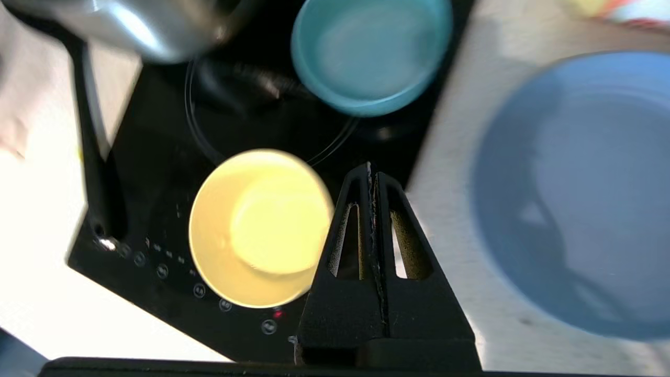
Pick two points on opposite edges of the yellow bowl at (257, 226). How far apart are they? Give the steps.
Physical size ≈ 12.2 cm
Edges: (233, 303), (281, 151)
Size in pixels = √((281 - 233)² + (303 - 151)²) = 159 px
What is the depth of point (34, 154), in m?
0.373
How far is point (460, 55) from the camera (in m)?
0.285
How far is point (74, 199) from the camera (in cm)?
35.6
